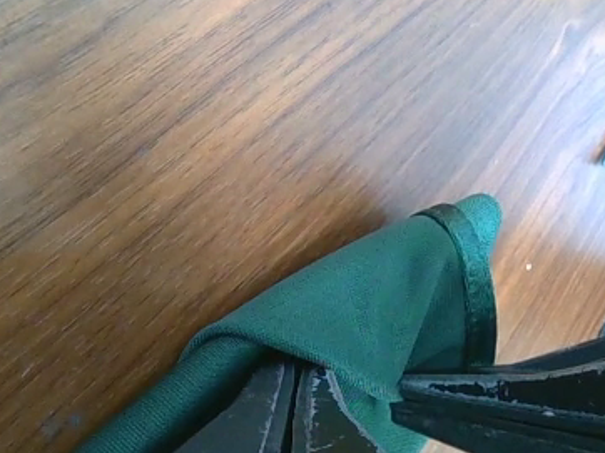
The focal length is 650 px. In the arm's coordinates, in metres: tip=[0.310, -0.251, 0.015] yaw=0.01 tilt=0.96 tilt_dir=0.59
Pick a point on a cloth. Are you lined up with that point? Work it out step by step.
Cloth: at (398, 303)
Going straight down, the gripper lands at: (297, 365)
Gap right in the image ≈ 0.019 m
Gap up in the image ≈ 0.014 m
Image right, in the arm's axes = (cos(yaw), sin(yaw)) = (cos(0.01), sin(0.01)) = (1.000, 0.010)
Image up, in the arm's axes = (-sin(yaw), cos(yaw)) = (-0.010, 1.000)
Move = gap right × image right + gap up × image up = 0.019 × (1.000, 0.010) + 0.014 × (-0.010, 1.000) = (0.019, 0.014) m
Target = tip + move = (0.310, -0.251) + (0.019, 0.014) = (0.329, -0.237) m
Distance to move = √(0.019² + 0.014²) = 0.024 m
Lined up (within 0.02 m)? 0.024 ≥ 0.02, so no
